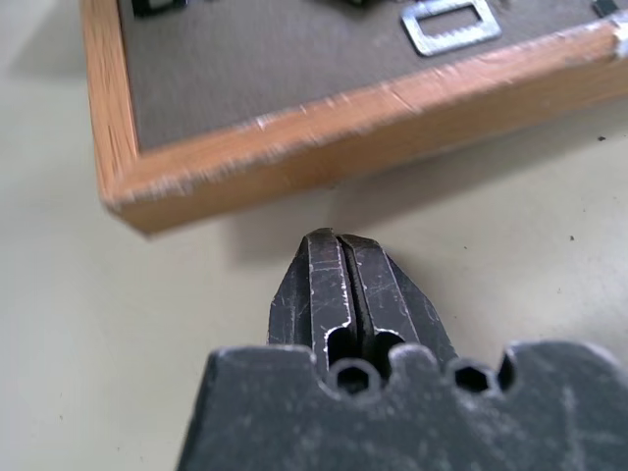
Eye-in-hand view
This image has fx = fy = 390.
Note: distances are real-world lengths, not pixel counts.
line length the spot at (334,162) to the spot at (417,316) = 4 centimetres
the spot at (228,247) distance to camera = 12 centimetres
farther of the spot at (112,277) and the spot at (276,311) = the spot at (112,277)
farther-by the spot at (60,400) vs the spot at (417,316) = 5 centimetres
